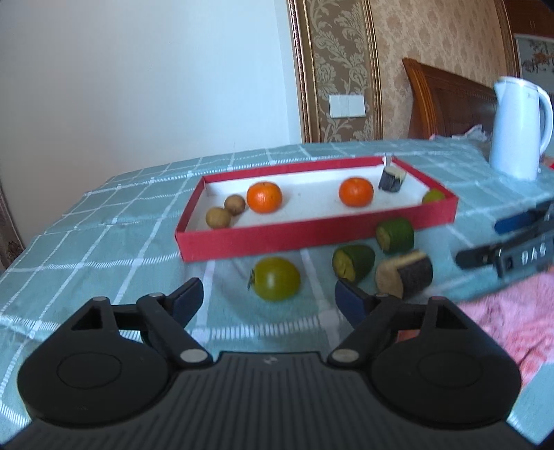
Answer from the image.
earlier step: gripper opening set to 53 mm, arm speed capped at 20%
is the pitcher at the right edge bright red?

No, it's pale blue-white.

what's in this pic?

A red-rimmed tray with orange and brown round items sits on a blue-green striped cloth, with green fruit-like items in front of it and black gripper parts at the bottom.

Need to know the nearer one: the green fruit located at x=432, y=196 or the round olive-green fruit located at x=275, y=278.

round olive-green fruit

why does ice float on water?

Ice is less dense than liquid water.

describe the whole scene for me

A surface covered in a blue-green striped cloth holds a red-edged tray with a white inside and several small round items. More green items sit in front of the tray, with a pink cloth and a pale pitcher off to the right. Black gripper parts fill the bottom edge, and there's a plain pale wall and a patterned panel behind.

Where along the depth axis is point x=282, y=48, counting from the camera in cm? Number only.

81.9

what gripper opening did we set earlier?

53 mm

